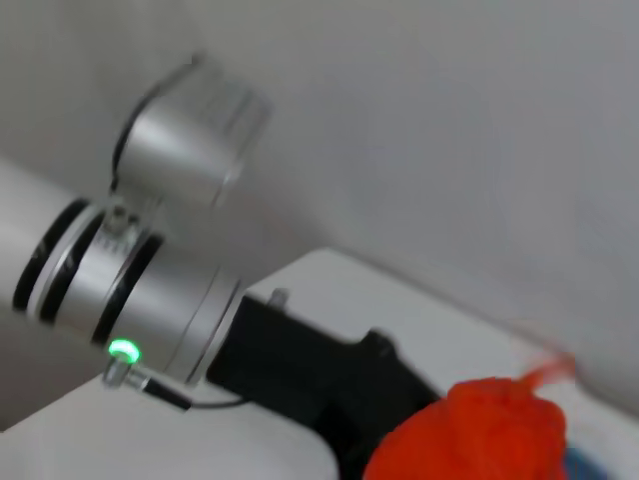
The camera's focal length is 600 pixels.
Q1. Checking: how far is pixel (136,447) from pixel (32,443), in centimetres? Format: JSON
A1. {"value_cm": 13.0}

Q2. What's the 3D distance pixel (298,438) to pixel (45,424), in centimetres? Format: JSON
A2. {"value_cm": 29.5}

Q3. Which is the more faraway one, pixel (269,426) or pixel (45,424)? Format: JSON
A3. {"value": "pixel (45,424)"}

